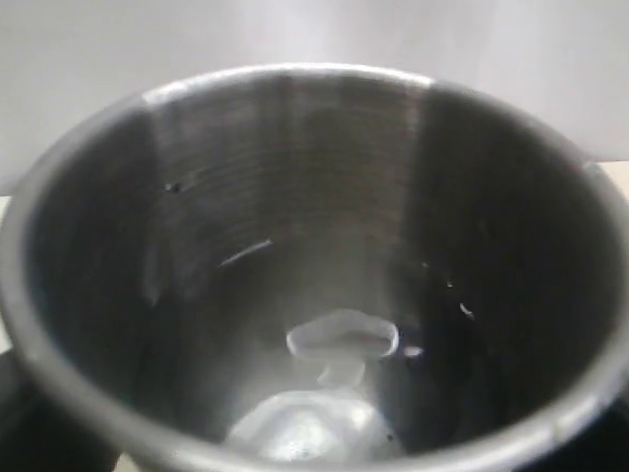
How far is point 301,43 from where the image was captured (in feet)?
0.816

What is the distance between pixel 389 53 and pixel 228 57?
78 millimetres

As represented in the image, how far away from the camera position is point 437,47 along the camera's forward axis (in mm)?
261

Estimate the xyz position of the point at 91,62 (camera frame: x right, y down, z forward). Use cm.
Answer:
(-10.2, -8.0, 24.5)

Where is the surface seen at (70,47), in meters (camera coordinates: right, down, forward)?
(-0.109, -0.085, 0.239)

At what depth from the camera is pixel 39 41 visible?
0.775 ft

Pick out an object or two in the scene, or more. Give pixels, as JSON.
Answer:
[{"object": "steel cup", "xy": [326, 278]}]

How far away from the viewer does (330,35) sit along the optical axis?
0.248 m

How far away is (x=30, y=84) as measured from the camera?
0.814 ft

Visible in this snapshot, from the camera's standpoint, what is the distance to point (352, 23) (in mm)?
247

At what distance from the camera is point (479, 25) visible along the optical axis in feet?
0.847

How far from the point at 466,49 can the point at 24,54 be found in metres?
0.208

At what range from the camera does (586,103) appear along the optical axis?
11.80 inches

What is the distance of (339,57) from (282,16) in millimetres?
34

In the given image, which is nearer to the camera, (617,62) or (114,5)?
(114,5)

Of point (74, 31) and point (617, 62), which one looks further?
point (617, 62)

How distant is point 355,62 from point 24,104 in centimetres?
15.9
